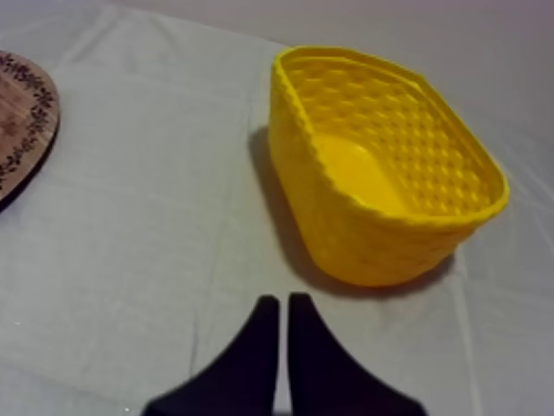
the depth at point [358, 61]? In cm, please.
Approx. 40.7 cm.
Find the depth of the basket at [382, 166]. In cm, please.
Approx. 44.7 cm.
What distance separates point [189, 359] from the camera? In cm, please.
Approx. 26.1 cm.
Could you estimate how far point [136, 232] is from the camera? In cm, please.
Approx. 31.6 cm.
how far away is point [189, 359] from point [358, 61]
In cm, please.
Approx. 31.6 cm.
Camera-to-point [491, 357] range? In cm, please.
Approx. 32.1 cm.
